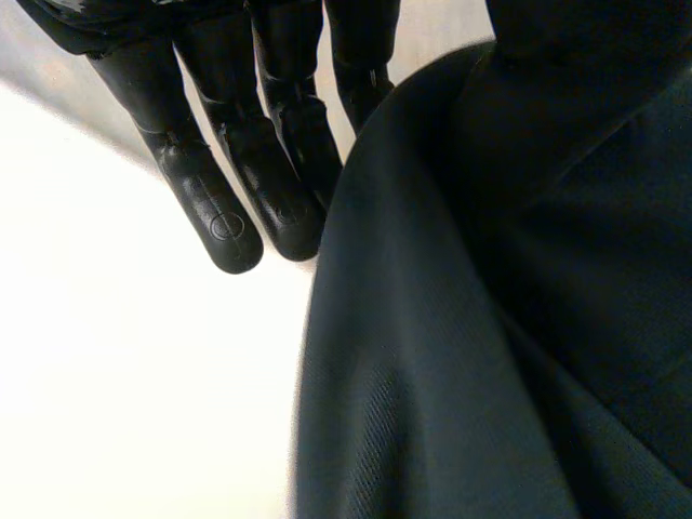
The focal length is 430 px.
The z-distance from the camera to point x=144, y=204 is 0.639 metres.
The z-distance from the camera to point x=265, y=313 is 0.628 metres.
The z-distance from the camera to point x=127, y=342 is 0.546 metres.
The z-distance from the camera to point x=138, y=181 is 0.654 metres.
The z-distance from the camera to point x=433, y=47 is 0.527 metres.
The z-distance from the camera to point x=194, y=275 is 0.617 metres.
